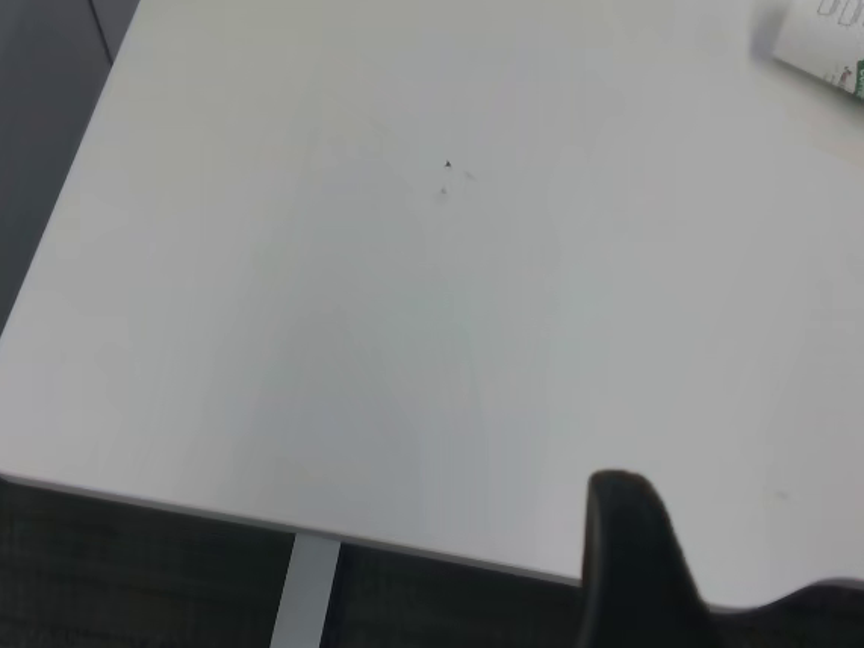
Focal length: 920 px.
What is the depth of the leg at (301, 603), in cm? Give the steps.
True size: about 5.7 cm
Edge pixels: (281, 599), (327, 609)
Size in the image = sqrt((327 - 281)^2 + (609 - 599)^2) = 47 px
Depth = focal length * true size / size in the image = 920 * 5.7 / 47 = 111.6 cm
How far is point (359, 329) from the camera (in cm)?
52.3
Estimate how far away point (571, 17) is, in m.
0.633
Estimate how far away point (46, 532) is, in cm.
116.9
